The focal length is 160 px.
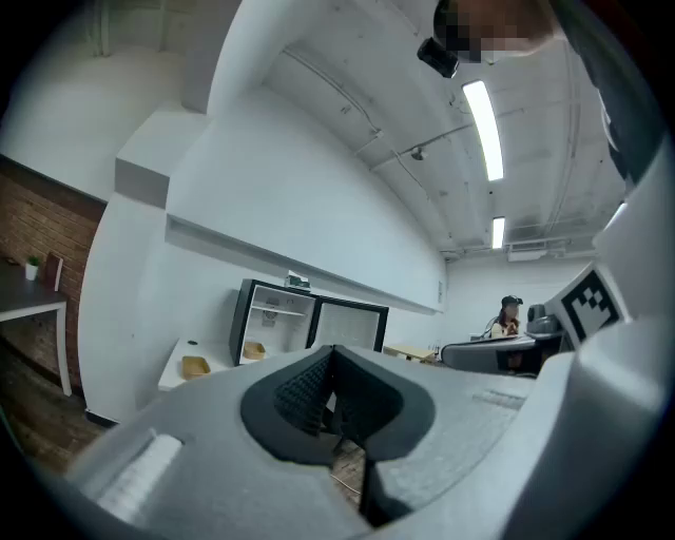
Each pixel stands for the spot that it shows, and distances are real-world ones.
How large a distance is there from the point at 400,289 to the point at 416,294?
0.653 m

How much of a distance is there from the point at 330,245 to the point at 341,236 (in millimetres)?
172

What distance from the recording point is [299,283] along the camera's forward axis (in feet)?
3.269

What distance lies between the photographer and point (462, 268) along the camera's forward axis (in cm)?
400.1

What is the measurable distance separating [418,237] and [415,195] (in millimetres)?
870

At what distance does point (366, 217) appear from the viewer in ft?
6.101

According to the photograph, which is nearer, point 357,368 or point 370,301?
point 357,368

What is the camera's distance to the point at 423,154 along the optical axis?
1.430 meters

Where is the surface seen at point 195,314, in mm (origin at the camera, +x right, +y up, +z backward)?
(-946, -317, -842)

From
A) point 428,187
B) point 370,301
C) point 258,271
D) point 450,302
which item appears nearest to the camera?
point 258,271

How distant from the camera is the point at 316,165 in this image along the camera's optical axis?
141.7 centimetres

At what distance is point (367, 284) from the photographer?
176.9 cm

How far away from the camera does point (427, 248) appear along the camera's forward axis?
328.7 centimetres

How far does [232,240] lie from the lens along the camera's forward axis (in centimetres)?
100.4

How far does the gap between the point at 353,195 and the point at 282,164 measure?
0.876 meters

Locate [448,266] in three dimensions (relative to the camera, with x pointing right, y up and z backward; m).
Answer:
(3.499, 0.047, -4.354)

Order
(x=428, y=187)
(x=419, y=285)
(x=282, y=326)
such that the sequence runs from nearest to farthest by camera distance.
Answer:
(x=282, y=326), (x=428, y=187), (x=419, y=285)

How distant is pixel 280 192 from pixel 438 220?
3110 millimetres

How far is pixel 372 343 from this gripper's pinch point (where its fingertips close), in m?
0.774

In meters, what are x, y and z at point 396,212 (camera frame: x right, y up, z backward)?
(0.959, 0.891, -2.392)

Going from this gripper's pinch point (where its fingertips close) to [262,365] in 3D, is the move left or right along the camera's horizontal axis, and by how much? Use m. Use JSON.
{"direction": "left", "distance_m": 0.049}

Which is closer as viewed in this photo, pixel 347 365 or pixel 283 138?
pixel 347 365

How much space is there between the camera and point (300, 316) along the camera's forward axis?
1.046 metres

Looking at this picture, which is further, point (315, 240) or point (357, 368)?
point (315, 240)

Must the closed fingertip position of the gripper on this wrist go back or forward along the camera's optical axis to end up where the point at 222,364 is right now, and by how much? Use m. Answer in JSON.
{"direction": "forward", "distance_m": 0.563}

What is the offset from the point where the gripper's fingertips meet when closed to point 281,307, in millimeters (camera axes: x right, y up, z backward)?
(-391, -222, -941)

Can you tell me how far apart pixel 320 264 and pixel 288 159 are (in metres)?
0.971
